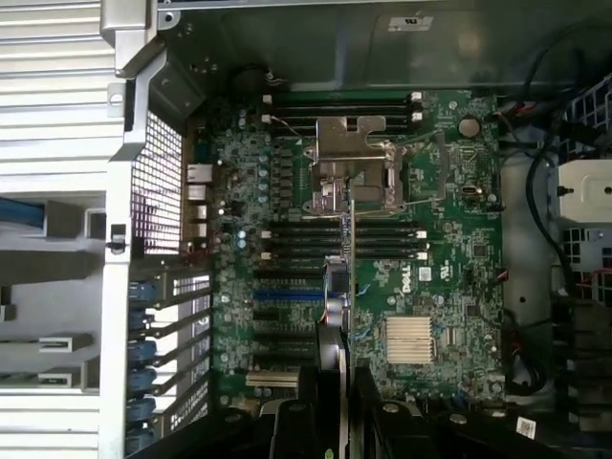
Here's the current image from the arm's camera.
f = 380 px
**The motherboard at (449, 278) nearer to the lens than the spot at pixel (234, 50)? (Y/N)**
N.

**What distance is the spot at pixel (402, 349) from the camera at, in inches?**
14 inches.

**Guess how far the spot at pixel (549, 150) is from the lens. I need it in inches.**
14 inches.

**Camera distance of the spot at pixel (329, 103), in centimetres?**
38 centimetres.

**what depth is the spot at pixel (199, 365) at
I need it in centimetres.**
35 centimetres.

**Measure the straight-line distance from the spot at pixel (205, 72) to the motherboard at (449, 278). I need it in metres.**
0.30 metres.

